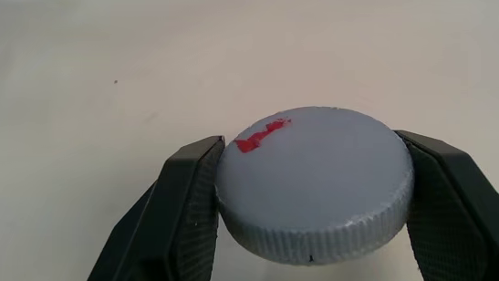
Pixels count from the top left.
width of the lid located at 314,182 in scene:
4 cm.
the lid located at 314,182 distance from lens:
8 cm.
